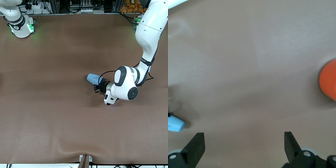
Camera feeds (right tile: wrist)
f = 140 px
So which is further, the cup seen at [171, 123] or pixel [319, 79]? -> cup seen at [171, 123]
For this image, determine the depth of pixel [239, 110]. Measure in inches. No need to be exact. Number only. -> 27
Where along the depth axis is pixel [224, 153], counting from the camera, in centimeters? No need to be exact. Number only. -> 76
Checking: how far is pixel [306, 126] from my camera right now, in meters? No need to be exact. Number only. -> 0.65
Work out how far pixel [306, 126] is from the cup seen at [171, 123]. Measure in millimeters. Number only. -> 673
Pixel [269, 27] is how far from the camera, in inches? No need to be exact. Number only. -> 23
